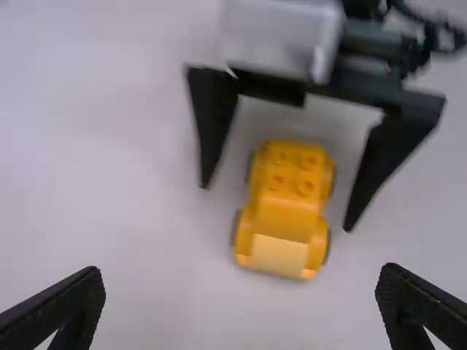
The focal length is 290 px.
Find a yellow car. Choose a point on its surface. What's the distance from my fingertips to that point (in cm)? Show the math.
Where the fingertips would meet: pixel (241, 281), depth: about 9.5 cm
Yellow car: pixel (284, 211), depth: about 15.9 cm
Forward = object depth - fingertip depth = 15.9 - 9.5 = 6.4 cm
Right of the fingertips: about 2.5 cm
Down from the fingertips: about -1.6 cm
Straight-line distance = sqrt(forward^2 + right^2 + down^2) = sqrt(6.4^2 + 2.5^2 + (-1.6)^2) = 7.1 cm
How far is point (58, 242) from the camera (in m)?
0.204
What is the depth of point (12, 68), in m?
0.284
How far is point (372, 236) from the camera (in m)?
0.203
